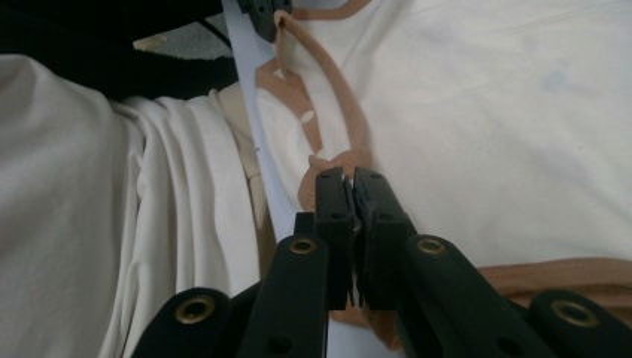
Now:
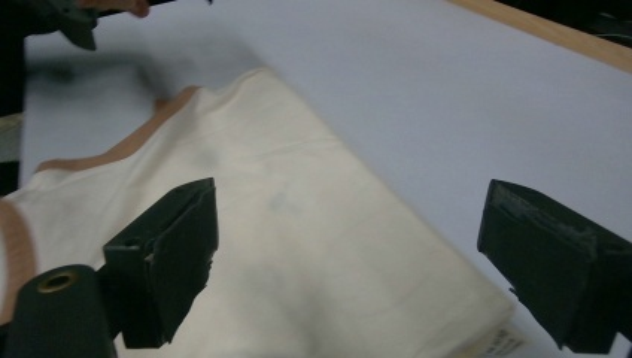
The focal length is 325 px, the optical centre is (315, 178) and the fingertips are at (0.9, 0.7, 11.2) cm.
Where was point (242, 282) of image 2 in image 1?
[532, 165]
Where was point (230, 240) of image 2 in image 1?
[500, 119]
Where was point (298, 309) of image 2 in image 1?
[622, 203]
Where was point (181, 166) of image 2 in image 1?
[409, 38]
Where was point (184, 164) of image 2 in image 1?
[412, 37]
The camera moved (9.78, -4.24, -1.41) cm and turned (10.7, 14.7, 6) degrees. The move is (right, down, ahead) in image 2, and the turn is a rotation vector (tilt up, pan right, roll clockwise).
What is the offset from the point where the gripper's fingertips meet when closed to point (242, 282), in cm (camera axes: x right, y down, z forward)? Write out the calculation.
In image 1: (532, 165)
Lens distortion: small
Corrected for the turn = (532, 165) rotated by (-10.7, -14.7, -6) degrees = (428, 208)
Parallax in x = 428 − 242 = 186 px
Pixels from centre = 428 − 315 = 113 px
Depth = (focal length × move right − pixels from centre × move ahead) / parallax = (325 × 9.78 − 113 × (-1.41)) / 186 = (3178.5 − (-159.33)) / 186 = 3337.83 / 186 = 17.9 cm
Right of the camera = (x − centre x) × depth / focal length = (242 − 315) × 17.9 / 325 = -4.0 cm
Down from the camera = (y − centre y) × depth / focal length = (282 − 178) × 17.9 / 325 = 5.7 cm
Offset = (right, down, depth) − fingertips = (-4.0, 5.7, 17.9) − (0.9, 0.7, 11.2) = (-4.9, 5.0, 6.7) cm
Between the fingers? no
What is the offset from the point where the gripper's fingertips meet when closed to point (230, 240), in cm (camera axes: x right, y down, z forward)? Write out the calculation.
In image 1: (500, 119)
Lens distortion: small
Corrected for the turn = (500, 119) rotated by (-10.7, -14.7, -6) degrees = (396, 171)
Parallax in x = 396 − 230 = 166 px
Pixels from centre = 396 − 315 = 81 px
Depth = (focal length × move right − pixels from centre × move ahead) / parallax = (325 × 9.78 − 81 × (-1.41)) / 166 = (3178.5 − (-114.21)) / 166 = 3292.71 / 166 = 19.8 cm
Right of the camera = (x − centre x) × depth / focal length = (230 − 315) × 19.8 / 325 = -5.2 cm
Down from the camera = (y − centre y) × depth / focal length = (240 − 178) × 19.8 / 325 = 3.8 cm
Offset = (right, down, depth) − fingertips = (-5.2, 3.8, 19.8) − (0.9, 0.7, 11.2) = (-6.1, 3.1, 8.6) cm
Between the fingers? no
